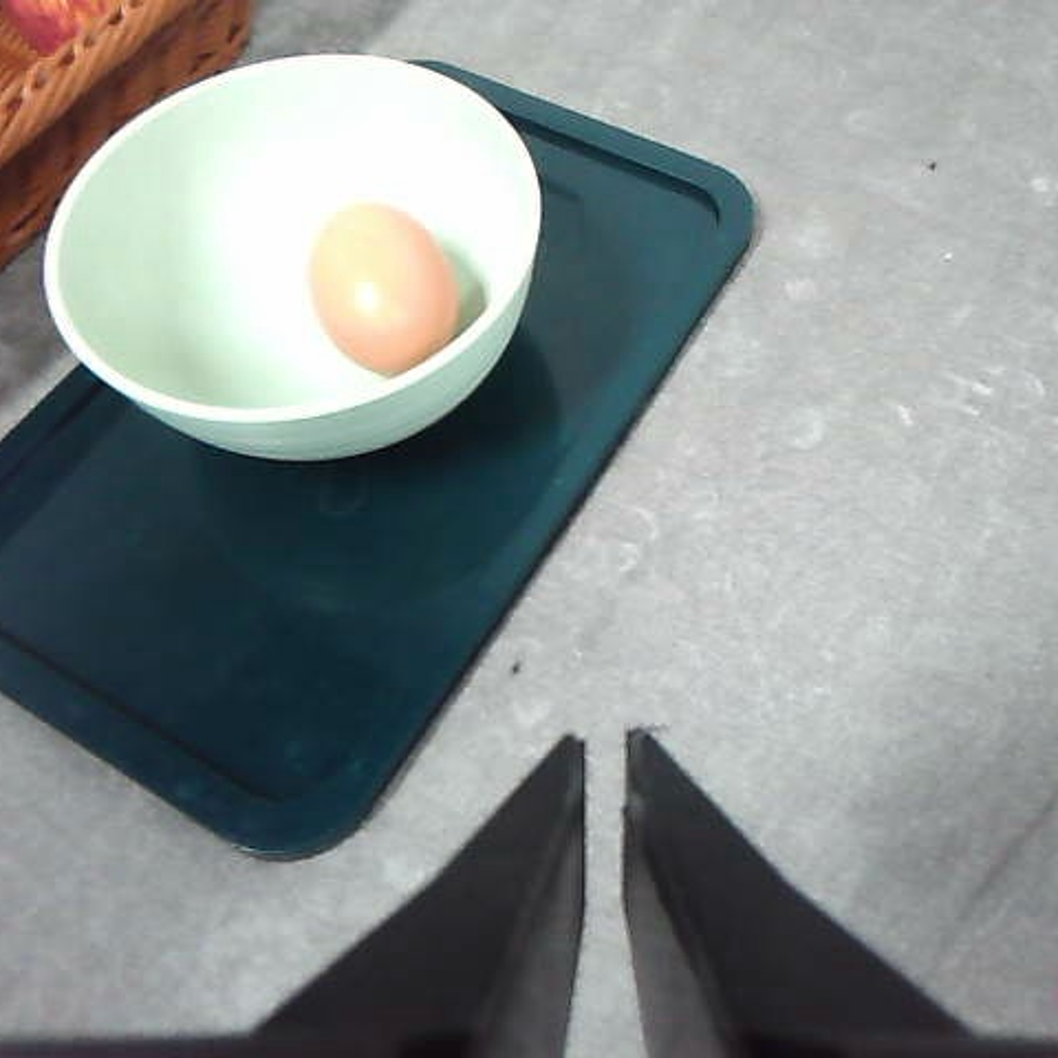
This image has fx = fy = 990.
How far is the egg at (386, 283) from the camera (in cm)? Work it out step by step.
Real size: about 4.5 cm
Edge pixels: (331, 339), (434, 236)
Size in pixels = sqrt((434 - 331)^2 + (339 - 236)^2) = 146 px
Distance = focal length * real size / size in pixels = 990 * 4.5 / 146 = 30.5 cm
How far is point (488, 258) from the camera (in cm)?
30.1
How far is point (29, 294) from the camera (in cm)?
34.2
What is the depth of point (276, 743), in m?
0.26
